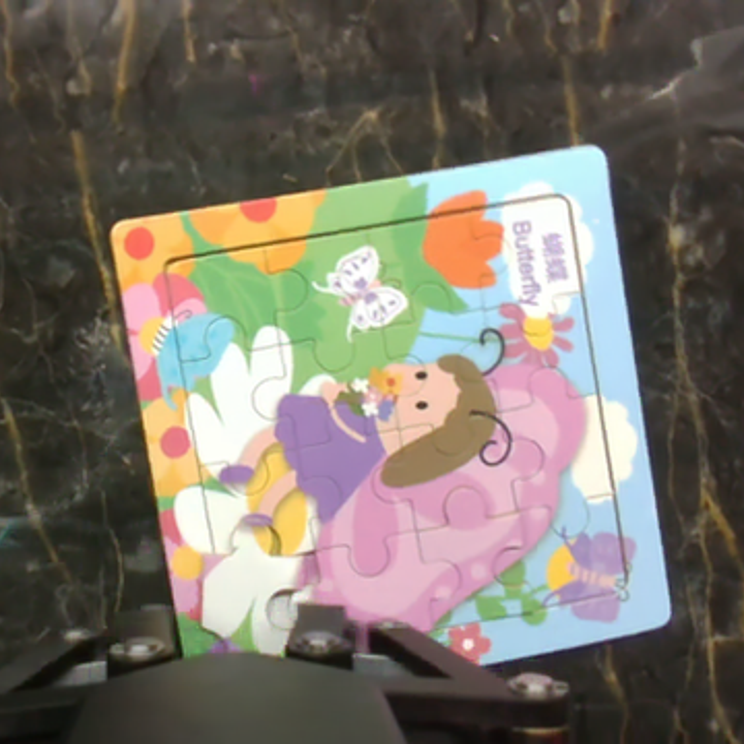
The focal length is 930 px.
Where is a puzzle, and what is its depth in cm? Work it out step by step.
Pixel: (385, 360)
Opposite edges: (152, 466), (638, 388)
Apparent size = sqrt((638 - 152)**2 + (466 - 388)**2) = 492 px
Actual size ~ 14.8 cm
Distance = focal length * actual size / apparent size = 930 * 14.8 / 492 = 28.0 cm
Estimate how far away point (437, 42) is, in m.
0.275
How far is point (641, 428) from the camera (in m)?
0.284
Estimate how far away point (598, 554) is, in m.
0.284
